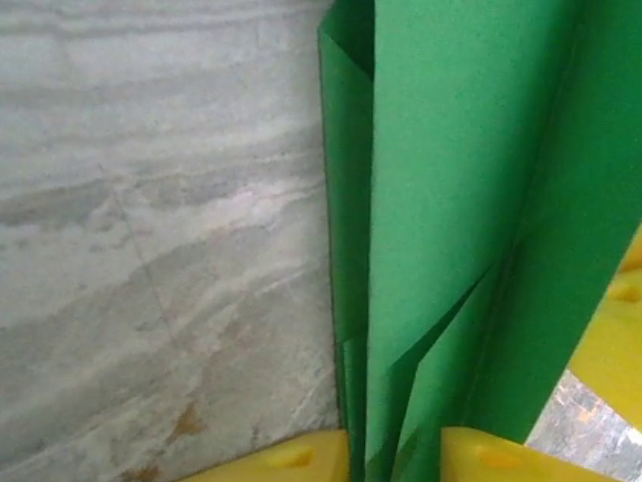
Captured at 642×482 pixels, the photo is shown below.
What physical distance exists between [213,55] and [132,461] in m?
0.05

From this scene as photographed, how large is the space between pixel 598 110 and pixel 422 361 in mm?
44

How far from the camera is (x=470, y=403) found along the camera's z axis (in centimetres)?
10.0

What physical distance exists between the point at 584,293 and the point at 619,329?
24 millimetres

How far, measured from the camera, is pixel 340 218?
81mm

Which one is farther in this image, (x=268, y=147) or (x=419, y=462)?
(x=419, y=462)

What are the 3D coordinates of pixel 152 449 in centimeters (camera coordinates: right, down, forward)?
(-2.0, 2.5, 7.6)

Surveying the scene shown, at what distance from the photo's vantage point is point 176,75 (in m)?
0.06

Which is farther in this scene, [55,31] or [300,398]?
[300,398]

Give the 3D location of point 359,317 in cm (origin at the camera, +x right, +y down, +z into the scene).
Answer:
(0.6, 1.1, 8.8)

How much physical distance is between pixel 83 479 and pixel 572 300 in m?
0.07

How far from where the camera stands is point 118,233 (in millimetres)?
65

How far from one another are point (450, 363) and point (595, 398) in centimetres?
9.2

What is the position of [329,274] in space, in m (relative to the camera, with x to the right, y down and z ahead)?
(0.001, 0.005, 0.086)

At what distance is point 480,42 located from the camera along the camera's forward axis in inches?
2.98

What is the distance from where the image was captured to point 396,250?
8.1 centimetres

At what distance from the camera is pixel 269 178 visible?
7.5 centimetres

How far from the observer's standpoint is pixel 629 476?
203 millimetres

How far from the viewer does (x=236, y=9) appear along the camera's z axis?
66 millimetres

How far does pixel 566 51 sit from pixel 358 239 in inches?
1.59

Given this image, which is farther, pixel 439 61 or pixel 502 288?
pixel 502 288
